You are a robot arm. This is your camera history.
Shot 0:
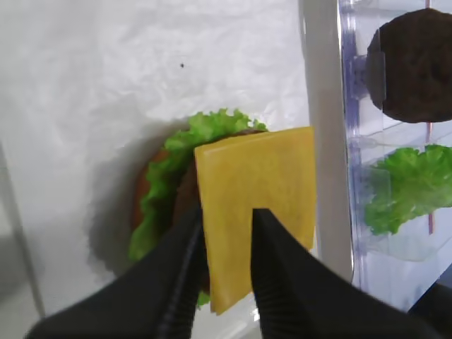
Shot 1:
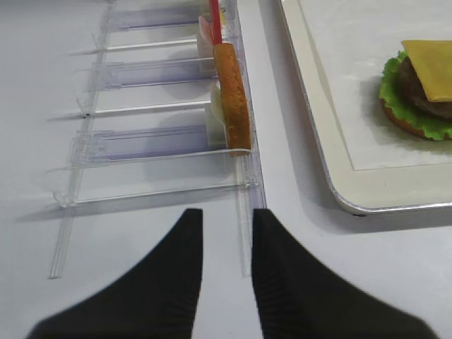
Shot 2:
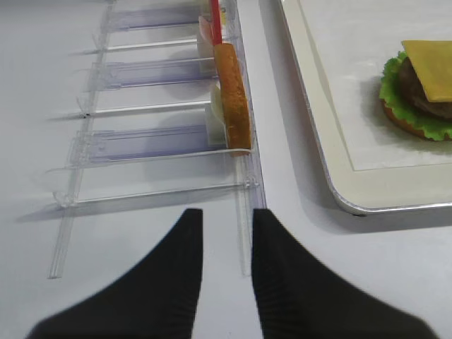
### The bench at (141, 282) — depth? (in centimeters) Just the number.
7.2

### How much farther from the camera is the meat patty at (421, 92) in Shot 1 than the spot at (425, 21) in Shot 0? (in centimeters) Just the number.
5.5

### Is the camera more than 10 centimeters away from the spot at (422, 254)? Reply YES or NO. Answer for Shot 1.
YES.

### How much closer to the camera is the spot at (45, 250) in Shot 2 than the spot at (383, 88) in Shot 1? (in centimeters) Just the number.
4.8

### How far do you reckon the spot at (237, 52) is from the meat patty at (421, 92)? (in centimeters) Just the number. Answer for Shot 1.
21.0

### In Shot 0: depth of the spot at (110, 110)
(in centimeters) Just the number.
17.5

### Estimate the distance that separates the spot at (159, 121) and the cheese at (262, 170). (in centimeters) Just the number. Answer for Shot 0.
6.3

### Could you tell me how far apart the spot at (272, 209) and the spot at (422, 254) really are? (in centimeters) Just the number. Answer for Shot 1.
12.2

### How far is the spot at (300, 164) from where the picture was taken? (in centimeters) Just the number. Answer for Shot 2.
33.2

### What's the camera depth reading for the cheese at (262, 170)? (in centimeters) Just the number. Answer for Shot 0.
18.0

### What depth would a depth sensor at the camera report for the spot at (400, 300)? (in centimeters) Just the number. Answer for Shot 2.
25.9

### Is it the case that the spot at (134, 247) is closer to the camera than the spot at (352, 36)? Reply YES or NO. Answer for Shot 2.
YES.

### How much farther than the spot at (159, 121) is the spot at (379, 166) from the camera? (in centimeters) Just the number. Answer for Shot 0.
12.6

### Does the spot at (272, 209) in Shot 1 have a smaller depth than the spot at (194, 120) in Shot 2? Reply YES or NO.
YES.

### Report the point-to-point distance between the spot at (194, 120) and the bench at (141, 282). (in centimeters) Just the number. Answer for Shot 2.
30.5

